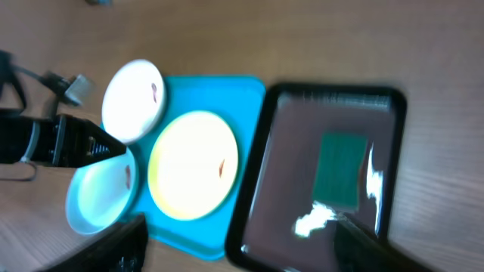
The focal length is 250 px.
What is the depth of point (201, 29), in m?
0.549
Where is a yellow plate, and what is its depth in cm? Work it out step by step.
Location: (193, 158)
Edges: (193, 112), (193, 219)
Apparent size = 219 - 112 = 107 px
Physical size ≈ 18.8 cm
Distance = focal length · physical size / apparent size = 250 · 18.8 / 107 = 43.9 cm
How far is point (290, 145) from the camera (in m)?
0.369
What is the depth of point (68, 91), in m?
0.334
